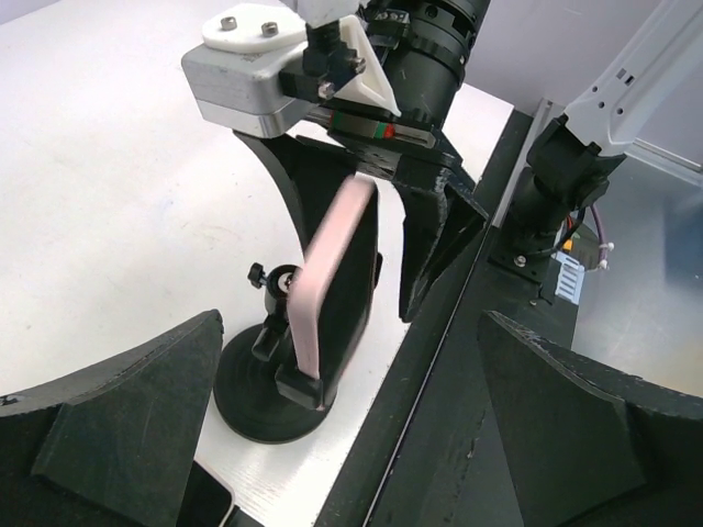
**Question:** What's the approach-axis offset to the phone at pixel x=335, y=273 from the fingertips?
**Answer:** 3.5 cm

